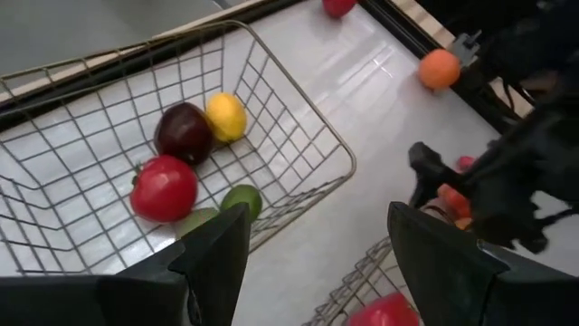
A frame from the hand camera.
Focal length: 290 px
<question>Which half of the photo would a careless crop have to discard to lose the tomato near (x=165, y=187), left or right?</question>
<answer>left</answer>
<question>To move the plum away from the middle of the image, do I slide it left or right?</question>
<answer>left</answer>
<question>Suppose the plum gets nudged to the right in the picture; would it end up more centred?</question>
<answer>yes</answer>
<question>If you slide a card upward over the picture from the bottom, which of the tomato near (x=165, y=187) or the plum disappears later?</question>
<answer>the plum</answer>
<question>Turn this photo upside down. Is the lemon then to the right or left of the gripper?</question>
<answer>right</answer>
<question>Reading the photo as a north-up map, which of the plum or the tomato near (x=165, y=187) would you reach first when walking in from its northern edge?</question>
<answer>the plum</answer>
